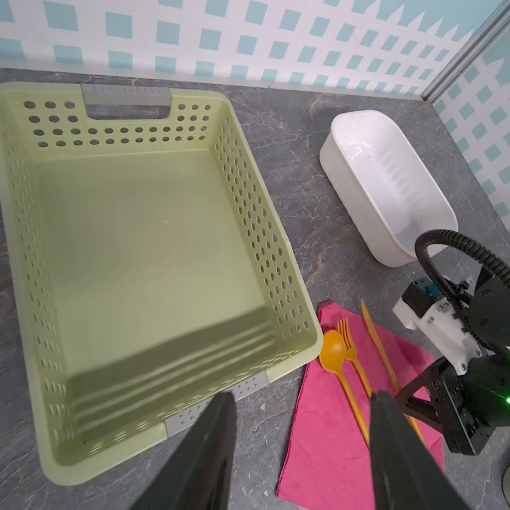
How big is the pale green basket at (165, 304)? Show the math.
True size: about 29.4 cm
Opposite edges: (133, 87), (184, 425)
Size in the image = sqrt((184 - 133)^2 + (425 - 87)^2) = 342 px
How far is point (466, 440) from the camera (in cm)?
27.1
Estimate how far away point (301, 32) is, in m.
0.522
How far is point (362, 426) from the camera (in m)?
0.352
